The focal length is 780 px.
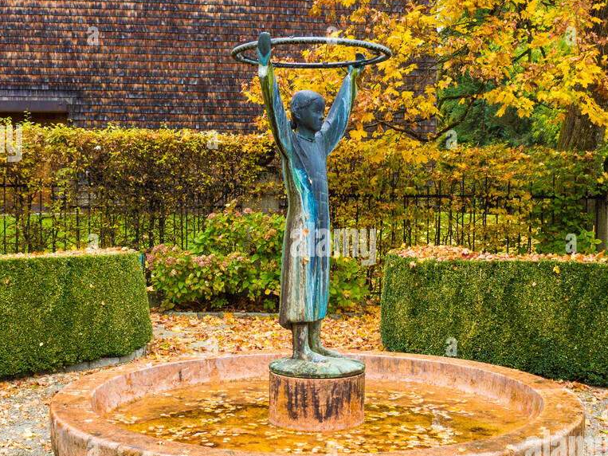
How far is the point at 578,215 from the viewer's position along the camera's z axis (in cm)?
1250

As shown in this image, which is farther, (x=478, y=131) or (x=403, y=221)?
(x=478, y=131)

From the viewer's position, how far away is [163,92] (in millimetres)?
17845

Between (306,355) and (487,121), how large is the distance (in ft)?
80.6

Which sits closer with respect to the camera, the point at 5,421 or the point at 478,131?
the point at 5,421

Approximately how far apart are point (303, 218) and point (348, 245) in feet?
24.2

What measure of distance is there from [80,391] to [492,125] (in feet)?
81.1

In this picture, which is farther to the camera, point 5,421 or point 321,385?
point 5,421

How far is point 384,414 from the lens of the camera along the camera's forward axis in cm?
592

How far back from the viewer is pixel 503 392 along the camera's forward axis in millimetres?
6364

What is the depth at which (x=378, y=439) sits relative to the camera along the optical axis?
517 cm

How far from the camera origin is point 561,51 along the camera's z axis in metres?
12.6

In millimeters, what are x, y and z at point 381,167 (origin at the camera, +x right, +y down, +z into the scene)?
(1291, -994, 13067)

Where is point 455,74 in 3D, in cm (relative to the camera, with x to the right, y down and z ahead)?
(262, -264, 1361)

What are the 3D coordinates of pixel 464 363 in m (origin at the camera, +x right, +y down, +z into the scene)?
(1.43, 1.21, 6.86)

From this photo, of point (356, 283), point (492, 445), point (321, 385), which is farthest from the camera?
point (356, 283)

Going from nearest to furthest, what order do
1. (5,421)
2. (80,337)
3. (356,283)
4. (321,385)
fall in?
(321,385)
(5,421)
(80,337)
(356,283)

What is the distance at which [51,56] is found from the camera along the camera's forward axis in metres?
17.9

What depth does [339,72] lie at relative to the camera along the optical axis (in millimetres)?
11703

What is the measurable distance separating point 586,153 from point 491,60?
2.65 metres

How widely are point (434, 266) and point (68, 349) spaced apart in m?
4.46

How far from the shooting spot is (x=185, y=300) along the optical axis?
12318 millimetres

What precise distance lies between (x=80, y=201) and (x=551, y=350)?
7.94m
